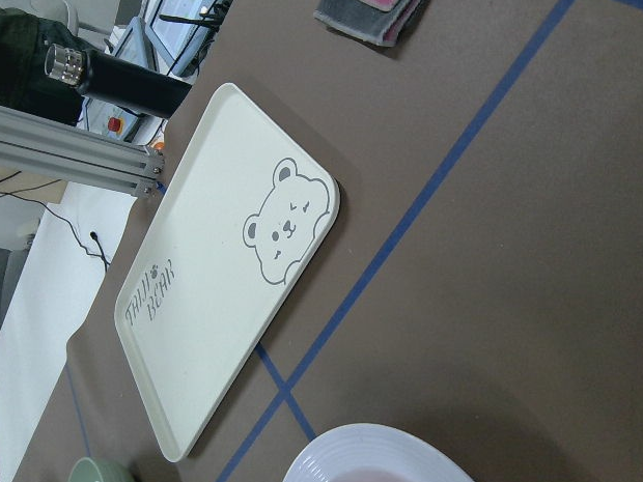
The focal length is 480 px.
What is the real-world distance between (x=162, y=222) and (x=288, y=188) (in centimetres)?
24.5

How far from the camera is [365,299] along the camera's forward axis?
1.274 ft

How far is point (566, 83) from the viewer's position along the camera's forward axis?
11.85 inches

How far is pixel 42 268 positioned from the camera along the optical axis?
1.284 m

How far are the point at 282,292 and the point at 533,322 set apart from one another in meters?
0.220

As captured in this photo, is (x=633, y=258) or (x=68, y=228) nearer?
(x=633, y=258)

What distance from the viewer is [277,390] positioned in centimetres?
44.5

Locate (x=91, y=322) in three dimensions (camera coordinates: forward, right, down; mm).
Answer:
(760, -365, 130)

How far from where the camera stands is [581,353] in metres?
0.274

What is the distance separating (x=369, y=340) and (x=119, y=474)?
40.4cm

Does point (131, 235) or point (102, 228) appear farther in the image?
point (102, 228)

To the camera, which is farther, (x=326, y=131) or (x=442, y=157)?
(x=326, y=131)

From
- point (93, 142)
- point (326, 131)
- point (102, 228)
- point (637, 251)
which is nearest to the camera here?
point (637, 251)

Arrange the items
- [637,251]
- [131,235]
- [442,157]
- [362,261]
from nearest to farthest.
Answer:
[637,251] < [442,157] < [362,261] < [131,235]

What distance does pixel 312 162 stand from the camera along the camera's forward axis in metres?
0.442

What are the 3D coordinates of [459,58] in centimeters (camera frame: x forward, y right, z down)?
(35.7, 10.4, -13.7)

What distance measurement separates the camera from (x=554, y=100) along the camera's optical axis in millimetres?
305

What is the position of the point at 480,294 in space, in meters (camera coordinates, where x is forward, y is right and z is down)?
(0.321, 0.107, 0.036)

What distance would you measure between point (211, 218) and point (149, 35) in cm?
57.1

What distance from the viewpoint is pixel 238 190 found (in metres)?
0.530

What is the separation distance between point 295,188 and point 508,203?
211 millimetres

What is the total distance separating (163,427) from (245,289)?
207 mm

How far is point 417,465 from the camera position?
30.5cm
